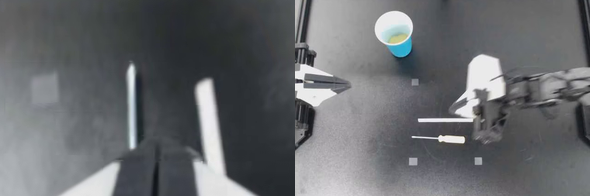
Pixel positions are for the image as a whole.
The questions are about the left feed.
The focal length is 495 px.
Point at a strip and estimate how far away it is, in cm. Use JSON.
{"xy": [207, 122], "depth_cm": 31.6}
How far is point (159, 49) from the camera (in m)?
0.335
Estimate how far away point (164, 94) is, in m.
0.326
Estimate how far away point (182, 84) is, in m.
0.326
